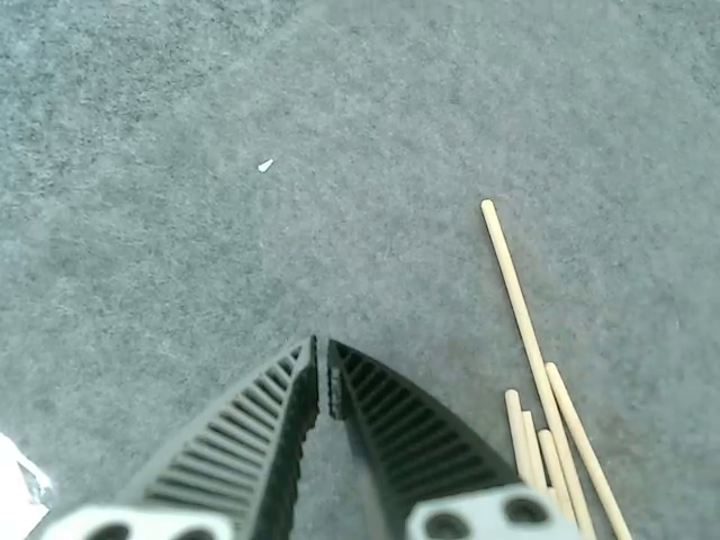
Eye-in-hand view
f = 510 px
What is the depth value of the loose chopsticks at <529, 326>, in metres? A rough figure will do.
0.23
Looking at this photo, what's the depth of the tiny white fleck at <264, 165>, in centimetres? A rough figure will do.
22
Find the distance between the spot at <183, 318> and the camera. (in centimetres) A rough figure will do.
19
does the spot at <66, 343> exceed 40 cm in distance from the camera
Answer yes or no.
No.
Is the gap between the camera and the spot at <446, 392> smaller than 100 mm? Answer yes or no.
No.
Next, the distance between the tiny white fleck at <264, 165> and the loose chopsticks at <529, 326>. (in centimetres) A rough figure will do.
14
